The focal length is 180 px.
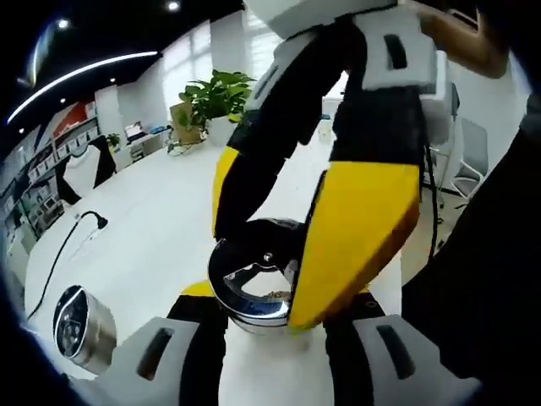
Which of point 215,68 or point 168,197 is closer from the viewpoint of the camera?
point 168,197

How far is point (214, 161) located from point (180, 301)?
18.28 inches

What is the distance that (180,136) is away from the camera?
2.246ft

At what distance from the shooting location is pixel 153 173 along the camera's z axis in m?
0.468

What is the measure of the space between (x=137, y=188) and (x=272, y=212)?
16.47 inches

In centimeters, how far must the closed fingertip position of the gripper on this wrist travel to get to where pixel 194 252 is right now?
14.8

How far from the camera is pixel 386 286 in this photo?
0.522 ft

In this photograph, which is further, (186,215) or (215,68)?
(215,68)

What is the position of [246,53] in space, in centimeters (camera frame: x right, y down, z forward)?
(-38.6, -189.0, 166.8)

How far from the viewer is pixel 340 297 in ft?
0.159

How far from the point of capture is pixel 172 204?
1.050 feet

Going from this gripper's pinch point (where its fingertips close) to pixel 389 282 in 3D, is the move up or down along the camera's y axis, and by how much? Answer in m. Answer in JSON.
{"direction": "down", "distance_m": 0.044}

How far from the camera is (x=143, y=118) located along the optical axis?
8.429ft

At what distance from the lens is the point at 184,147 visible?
0.652 meters

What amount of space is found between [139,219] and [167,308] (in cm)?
22.4

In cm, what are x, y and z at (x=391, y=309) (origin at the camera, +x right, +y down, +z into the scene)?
(12.3, 11.5, 13.5)

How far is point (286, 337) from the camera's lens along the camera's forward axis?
131mm

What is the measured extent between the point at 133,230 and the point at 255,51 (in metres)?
2.383

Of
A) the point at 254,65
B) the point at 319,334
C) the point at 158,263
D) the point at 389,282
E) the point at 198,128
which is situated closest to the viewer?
the point at 319,334

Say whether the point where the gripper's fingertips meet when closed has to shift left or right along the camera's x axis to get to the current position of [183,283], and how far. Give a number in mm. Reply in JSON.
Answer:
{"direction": "left", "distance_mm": 112}

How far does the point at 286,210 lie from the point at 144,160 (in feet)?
2.343

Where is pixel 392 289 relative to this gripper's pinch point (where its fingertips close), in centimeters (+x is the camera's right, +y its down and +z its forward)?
(13.5, 5.0, 2.9)

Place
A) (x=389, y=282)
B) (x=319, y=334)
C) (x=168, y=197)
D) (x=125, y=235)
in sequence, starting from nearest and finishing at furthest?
1. (x=319, y=334)
2. (x=389, y=282)
3. (x=125, y=235)
4. (x=168, y=197)

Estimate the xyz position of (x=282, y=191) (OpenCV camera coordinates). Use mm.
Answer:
(11, -19, 329)

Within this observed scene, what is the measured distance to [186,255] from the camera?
0.713 feet

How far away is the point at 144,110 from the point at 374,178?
4.017 m

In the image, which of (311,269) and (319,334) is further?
(319,334)
